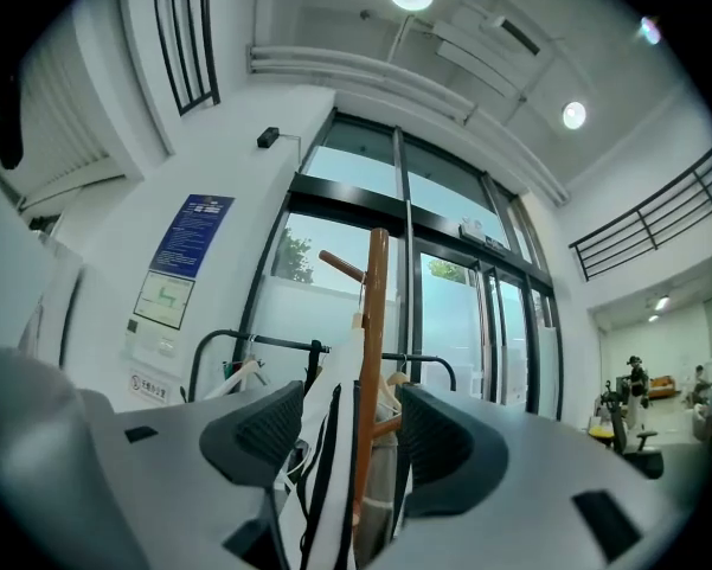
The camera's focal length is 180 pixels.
(1) From this vantage point, how far off is the pole located at [374, 340]?
(A) 39.3 cm
(B) 23.0 cm
Solution: B
(2) Estimate the camera's range to pixel [327, 273].
(A) 248.1 cm
(B) 114.2 cm
Solution: B
(3) What distance separates pixel [337, 316] from the camera?
(A) 104.1 cm
(B) 53.0 cm
(C) 204.6 cm
(D) 402.1 cm
Solution: A
(4) What's the camera's distance to pixel [495, 308]?
(A) 137.1 cm
(B) 275.7 cm
Solution: A
(5) Please report the distance between the lens and pixel [508, 353].
(A) 125.4 cm
(B) 79.6 cm
Solution: A
(6) What's the straight distance from the pole located at [374, 340] over to pixel [327, 273]?
(A) 572.1 cm
(B) 94.7 cm
(C) 172.4 cm
(D) 314.1 cm
Solution: B
(7) Nearer to camera: pixel [430, 147], or pixel [501, 274]?
(A) pixel [430, 147]
(B) pixel [501, 274]
Solution: B
